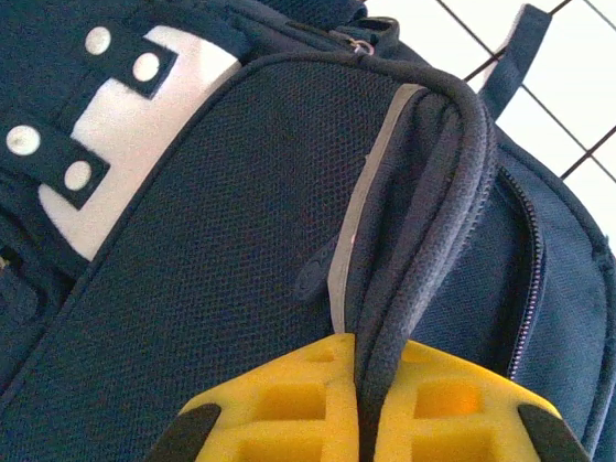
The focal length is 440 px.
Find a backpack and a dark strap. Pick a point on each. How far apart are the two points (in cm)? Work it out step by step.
Backpack: pixel (244, 178), depth ~ 17.3 cm
Dark strap: pixel (505, 81), depth ~ 32.7 cm
Difference in the image plane ~ 17.8 cm
Depth difference = 32.7 - 17.3 = 15.4 cm
Straight-line distance = sqrt(difference in the image plane**2 + depth difference**2) = sqrt(17.8**2 + 15.4**2) = 23.5 cm
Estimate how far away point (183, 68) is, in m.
0.209
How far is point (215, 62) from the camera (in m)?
0.209
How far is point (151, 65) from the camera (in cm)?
20.9
